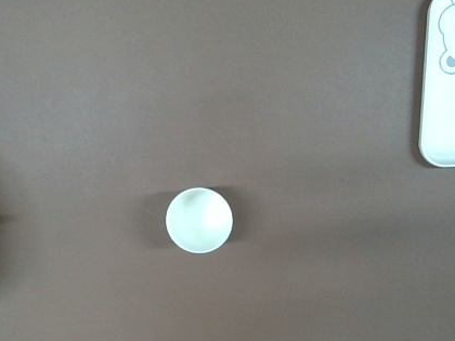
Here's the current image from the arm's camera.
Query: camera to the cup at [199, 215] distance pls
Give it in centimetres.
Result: about 53.4 cm
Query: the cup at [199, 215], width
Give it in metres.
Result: about 0.078 m
